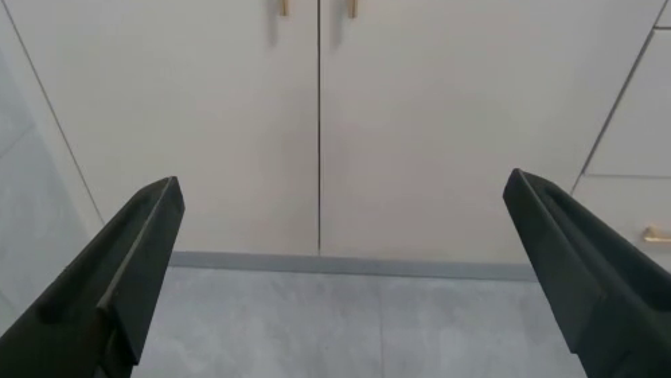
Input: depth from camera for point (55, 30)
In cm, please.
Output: From the viewpoint of this photo, point (55, 30) is 55.5 centimeters away.
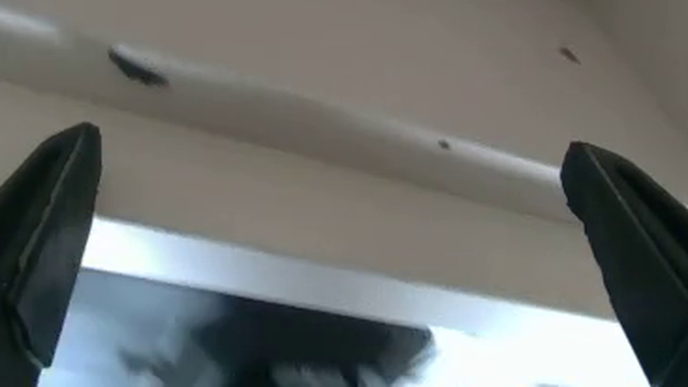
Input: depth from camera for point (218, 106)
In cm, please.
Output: From the viewpoint of this photo, point (218, 106) is 15.1 centimeters away.
